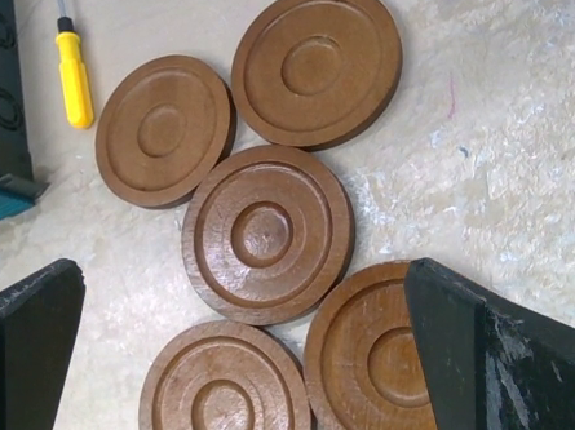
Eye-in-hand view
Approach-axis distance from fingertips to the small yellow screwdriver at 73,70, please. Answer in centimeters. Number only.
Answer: 27.0
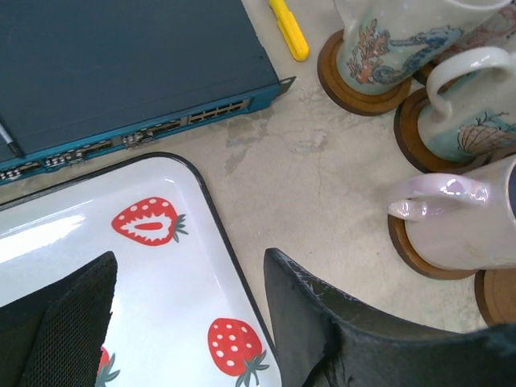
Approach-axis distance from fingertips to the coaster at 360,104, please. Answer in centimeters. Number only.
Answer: 24.6
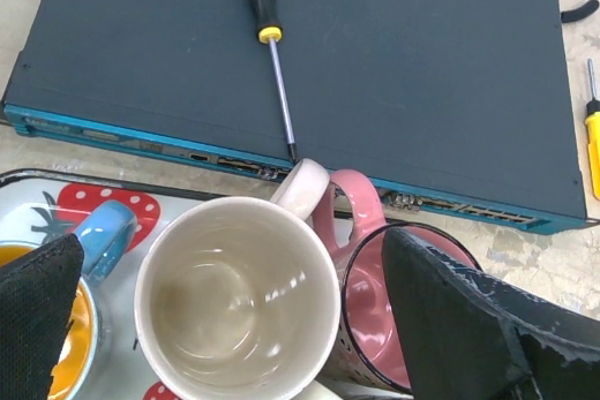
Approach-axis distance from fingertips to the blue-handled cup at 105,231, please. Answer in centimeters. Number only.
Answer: 6.1
